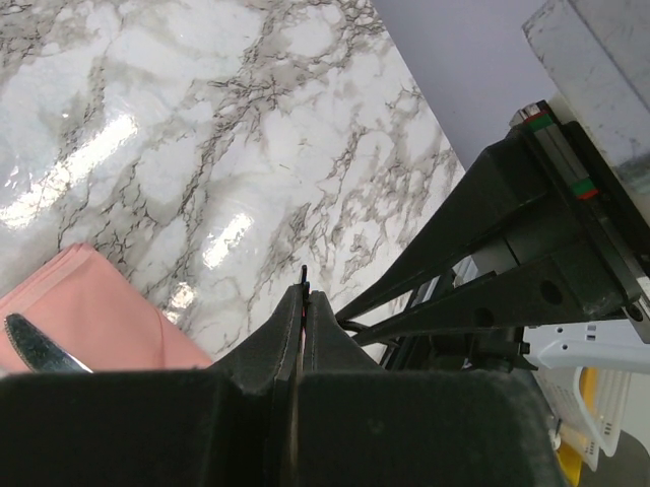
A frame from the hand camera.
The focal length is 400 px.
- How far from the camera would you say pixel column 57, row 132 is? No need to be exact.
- 28cm
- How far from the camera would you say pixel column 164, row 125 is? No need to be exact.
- 33cm
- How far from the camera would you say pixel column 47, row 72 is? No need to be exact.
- 28cm
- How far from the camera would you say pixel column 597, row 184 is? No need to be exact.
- 12cm
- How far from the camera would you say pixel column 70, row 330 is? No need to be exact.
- 27cm
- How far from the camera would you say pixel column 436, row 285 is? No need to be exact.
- 58cm
